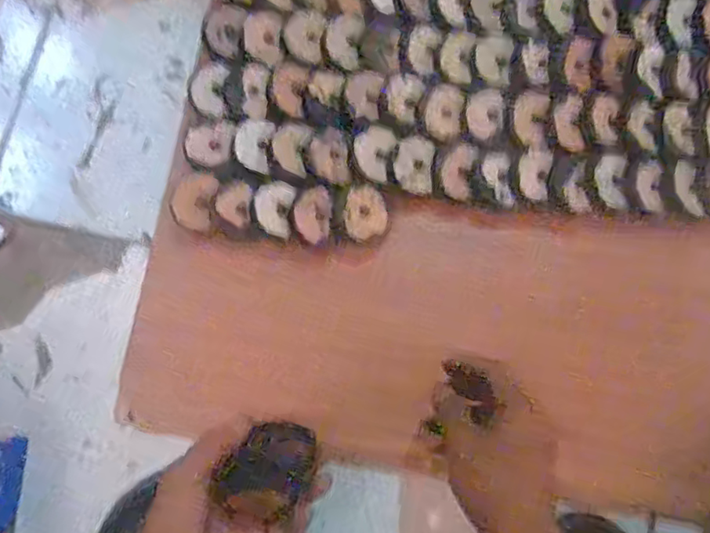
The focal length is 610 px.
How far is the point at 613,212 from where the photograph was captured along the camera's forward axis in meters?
0.512

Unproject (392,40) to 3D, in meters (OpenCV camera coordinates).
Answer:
(0.032, -0.196, 0.533)

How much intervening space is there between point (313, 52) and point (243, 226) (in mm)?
164

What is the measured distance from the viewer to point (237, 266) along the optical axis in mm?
507

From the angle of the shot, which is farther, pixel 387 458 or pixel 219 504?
pixel 387 458

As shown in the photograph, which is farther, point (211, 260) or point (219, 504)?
point (211, 260)

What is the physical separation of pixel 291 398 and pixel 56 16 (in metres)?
0.420

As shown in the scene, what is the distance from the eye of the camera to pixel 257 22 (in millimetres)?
537

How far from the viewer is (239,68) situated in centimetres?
53.1

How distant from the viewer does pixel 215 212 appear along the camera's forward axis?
1.666 feet

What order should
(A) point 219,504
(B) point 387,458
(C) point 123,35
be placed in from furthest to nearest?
1. (C) point 123,35
2. (B) point 387,458
3. (A) point 219,504

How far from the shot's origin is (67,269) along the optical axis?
1.745ft

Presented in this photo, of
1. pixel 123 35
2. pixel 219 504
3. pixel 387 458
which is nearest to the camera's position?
pixel 219 504

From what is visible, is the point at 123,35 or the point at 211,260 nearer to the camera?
the point at 211,260

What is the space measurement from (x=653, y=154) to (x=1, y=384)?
0.571m

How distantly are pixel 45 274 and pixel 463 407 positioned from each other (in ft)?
1.213

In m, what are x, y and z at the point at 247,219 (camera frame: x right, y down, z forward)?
(-0.089, -0.038, 0.506)

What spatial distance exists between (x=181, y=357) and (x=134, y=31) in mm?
307

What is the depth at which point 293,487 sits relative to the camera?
414 millimetres

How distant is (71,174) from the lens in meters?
0.549

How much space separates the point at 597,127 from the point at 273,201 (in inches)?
10.97

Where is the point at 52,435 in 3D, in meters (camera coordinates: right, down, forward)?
(-0.243, 0.136, 0.494)

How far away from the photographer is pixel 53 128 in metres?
0.556
